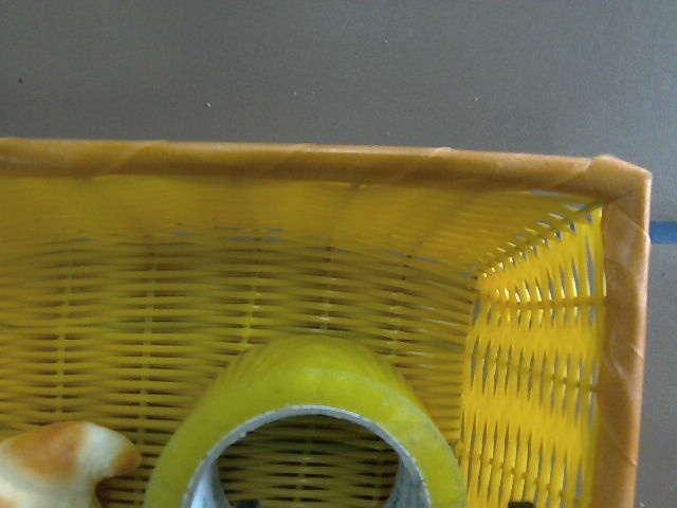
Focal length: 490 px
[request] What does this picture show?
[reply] A yellow woven basket with a brownish rim sits on a grey surface, holding a roll of yellowish tape and a brown-and-cream object that looks like bread.
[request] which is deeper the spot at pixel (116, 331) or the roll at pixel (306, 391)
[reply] the spot at pixel (116, 331)
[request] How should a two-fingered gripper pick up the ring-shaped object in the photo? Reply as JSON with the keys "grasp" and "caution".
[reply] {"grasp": "pinch the wall of the ring, with one finger inside the hole and one outside", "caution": "avoid catching the side of the container when lifting"}
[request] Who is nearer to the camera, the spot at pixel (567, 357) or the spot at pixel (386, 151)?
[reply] the spot at pixel (386, 151)
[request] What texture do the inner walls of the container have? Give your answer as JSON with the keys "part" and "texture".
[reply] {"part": "inner walls of the container", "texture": "woven strands with small gaps between them"}
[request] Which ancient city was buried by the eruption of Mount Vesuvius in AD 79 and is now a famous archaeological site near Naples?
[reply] Pompeii
